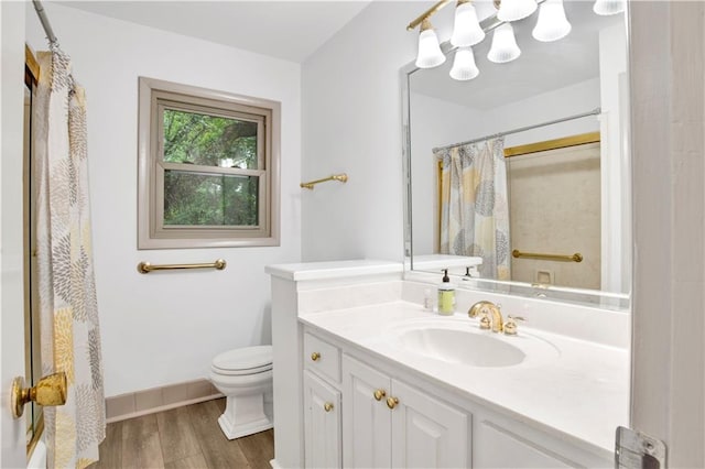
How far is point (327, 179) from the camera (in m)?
2.258
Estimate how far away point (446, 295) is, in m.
1.493
